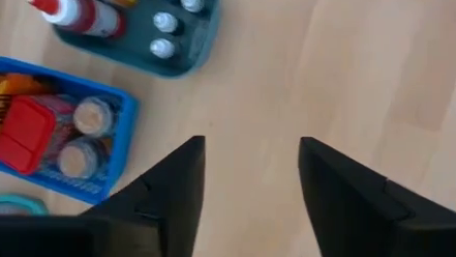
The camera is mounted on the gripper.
the grey tray at (198,18) distance (gripper tips): 26 cm
jaws-to-blue tray at (119,151) translation: 11 cm left, 11 cm down, 19 cm forward
